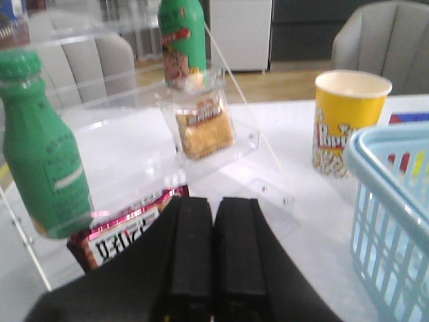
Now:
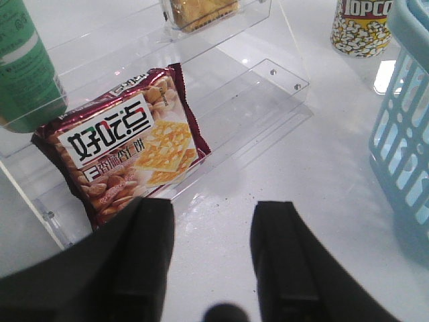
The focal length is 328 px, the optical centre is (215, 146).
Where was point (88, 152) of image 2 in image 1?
[109, 255]
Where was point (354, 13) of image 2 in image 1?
[327, 144]
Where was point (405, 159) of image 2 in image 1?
[377, 263]
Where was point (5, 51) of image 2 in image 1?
[60, 179]
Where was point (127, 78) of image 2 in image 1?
[144, 196]
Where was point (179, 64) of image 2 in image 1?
[186, 185]
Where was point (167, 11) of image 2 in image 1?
[178, 145]
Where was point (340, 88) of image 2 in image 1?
[323, 203]
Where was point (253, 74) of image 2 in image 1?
[247, 191]
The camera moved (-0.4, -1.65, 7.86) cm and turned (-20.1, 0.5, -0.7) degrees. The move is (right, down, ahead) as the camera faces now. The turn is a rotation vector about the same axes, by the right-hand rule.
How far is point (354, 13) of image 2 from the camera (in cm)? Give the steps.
In image 1: (327, 144)
Lens distortion: small
Corrected for the turn = (327, 144) rotated by (20.1, -0.5, 0.7) degrees = (332, 25)
Parallax in x = 332 - 354 = -22 px
Pixels from centre = 332 - 215 = 117 px
Depth = (focal length · move right - pixels from centre · move ahead) / parallax = (328 · (-0.4) - 117 · 7.86) / (-22) = (-131.2 - 919.62) / (-22) = -1050.82 / (-22) = 47.8 cm
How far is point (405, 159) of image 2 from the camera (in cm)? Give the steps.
In image 1: (377, 263)
Lens distortion: small
Corrected for the turn = (377, 263) rotated by (20.1, -0.5, 0.7) degrees = (363, 145)
Parallax in x = 363 - 405 = -42 px
Pixels from centre = 363 - 215 = 148 px
Depth = (focal length · move right - pixels from centre · move ahead) / parallax = (328 · (-0.4) - 148 · 7.86) / (-42) = (-131.2 - 1163.28) / (-42) = -1294.48 / (-42) = 30.8 cm
